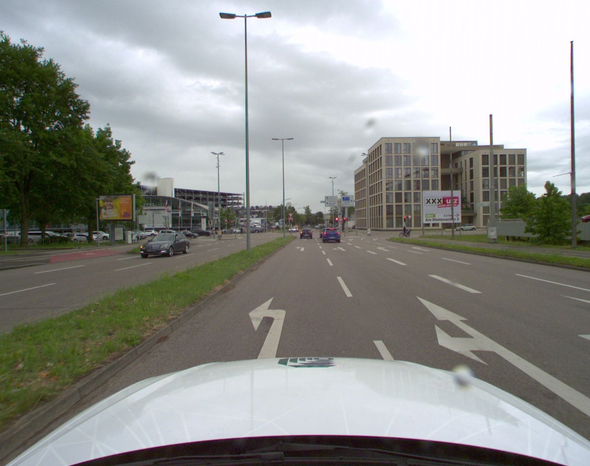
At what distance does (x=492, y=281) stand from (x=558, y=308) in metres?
3.17

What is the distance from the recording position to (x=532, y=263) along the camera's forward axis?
13699 mm

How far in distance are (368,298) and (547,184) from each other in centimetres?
2099

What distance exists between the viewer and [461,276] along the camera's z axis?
401 inches

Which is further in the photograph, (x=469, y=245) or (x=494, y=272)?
(x=469, y=245)

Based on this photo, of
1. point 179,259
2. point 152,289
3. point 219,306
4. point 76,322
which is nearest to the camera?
point 76,322

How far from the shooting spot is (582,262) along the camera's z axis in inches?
474

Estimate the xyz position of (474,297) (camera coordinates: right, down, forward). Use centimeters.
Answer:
(383, 136, 721)

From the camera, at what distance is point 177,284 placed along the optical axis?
7.88 metres

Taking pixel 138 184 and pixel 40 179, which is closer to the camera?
pixel 40 179

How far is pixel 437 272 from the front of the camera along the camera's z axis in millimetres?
11233

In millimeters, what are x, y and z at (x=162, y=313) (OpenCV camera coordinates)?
(-2127, 1281, 5556)

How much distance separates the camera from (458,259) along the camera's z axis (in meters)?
15.6

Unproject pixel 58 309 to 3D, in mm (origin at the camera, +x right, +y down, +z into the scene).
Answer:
(-4456, 1412, 6530)

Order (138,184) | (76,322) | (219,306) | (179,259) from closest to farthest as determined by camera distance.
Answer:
(76,322)
(219,306)
(179,259)
(138,184)

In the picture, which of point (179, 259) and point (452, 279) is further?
point (179, 259)

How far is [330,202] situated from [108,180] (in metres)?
32.1

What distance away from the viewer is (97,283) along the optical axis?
991 centimetres

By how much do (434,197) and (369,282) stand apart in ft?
129

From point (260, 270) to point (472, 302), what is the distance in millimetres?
7193

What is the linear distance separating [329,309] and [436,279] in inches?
185

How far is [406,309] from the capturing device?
625cm

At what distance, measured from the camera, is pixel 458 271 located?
1141 centimetres
